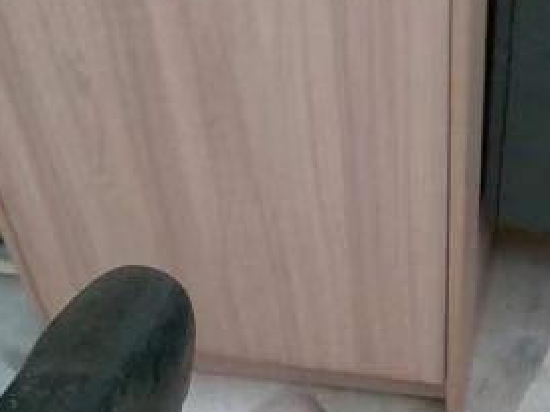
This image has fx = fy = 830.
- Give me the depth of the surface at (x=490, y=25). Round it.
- Its depth is about 36 inches.
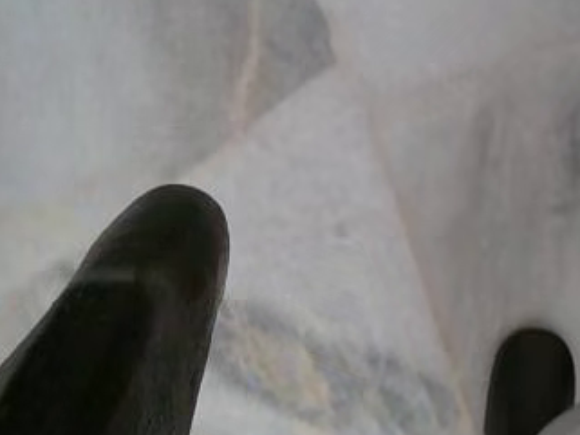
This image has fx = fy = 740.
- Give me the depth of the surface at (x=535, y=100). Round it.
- Its depth is about 25 inches.
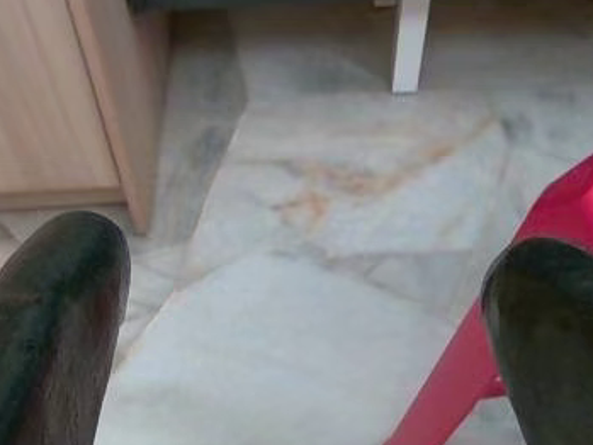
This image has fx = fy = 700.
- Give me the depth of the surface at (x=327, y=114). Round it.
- Its depth is about 41 inches.
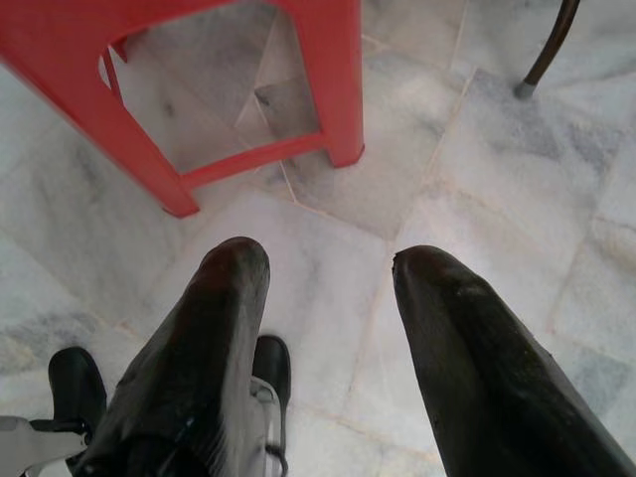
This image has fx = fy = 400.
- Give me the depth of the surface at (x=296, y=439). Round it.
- Its depth is about 24 inches.
